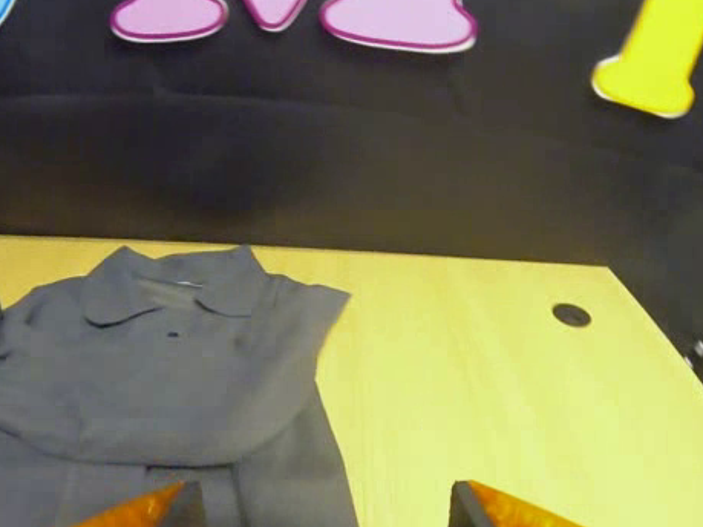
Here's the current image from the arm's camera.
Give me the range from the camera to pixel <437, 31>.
45.0 centimeters.

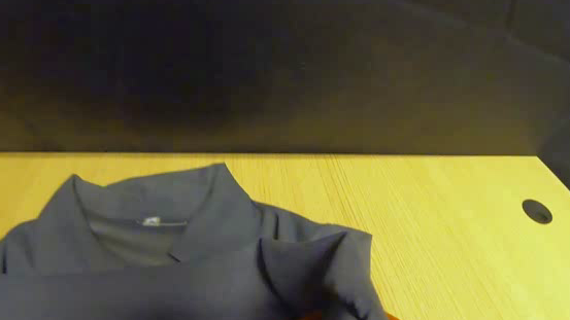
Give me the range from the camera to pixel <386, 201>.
35.9 centimeters.

